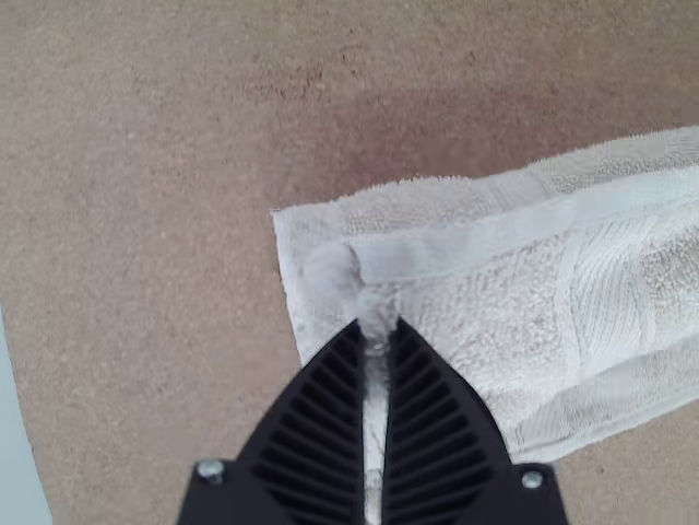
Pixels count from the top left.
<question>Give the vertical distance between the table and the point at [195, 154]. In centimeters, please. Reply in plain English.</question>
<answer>The point at [195, 154] is 0.0 cm above the table.</answer>
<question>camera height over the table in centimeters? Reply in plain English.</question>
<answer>The lens's height over the table is 20.7 cm.</answer>
